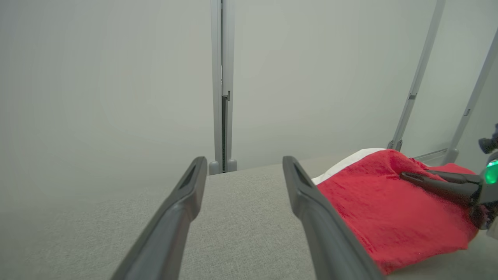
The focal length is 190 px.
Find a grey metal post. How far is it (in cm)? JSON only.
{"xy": [397, 142], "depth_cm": 110.6}
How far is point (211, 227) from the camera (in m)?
0.267
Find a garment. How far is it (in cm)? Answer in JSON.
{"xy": [410, 226], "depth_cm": 22.3}
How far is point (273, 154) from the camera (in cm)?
84.0
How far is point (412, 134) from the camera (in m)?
1.110
